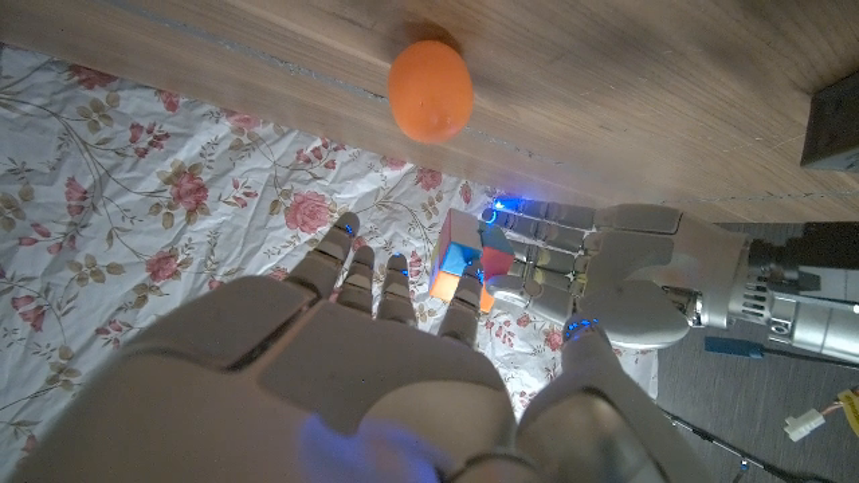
> need width of the ball
approximately 7.0cm
> Tell me the distance from the viewpoint to the ball.
approximately 23.6cm
